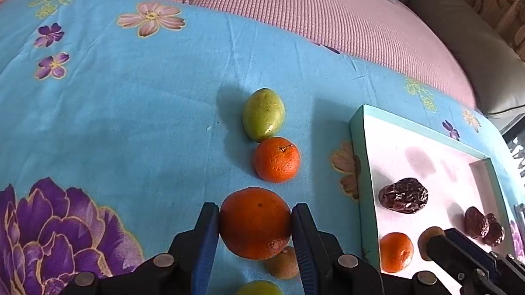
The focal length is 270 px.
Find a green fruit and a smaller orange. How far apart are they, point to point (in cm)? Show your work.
Green fruit: at (263, 114), depth ≈ 22.9 cm
Smaller orange: at (276, 159), depth ≈ 20.7 cm
Offset across the image ≈ 3.8 cm
Depth offset = 22.9 - 20.7 = 2.2 cm
Total distance = √(offset across the image² + depth offset²) = √(3.8² + 2.2²) = 4.4 cm
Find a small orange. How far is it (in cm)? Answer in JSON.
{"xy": [396, 252], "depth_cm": 18.0}
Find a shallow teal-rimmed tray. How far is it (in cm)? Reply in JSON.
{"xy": [358, 164], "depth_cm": 24.6}
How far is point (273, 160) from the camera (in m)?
0.207
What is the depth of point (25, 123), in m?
0.175
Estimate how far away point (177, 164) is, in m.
0.206
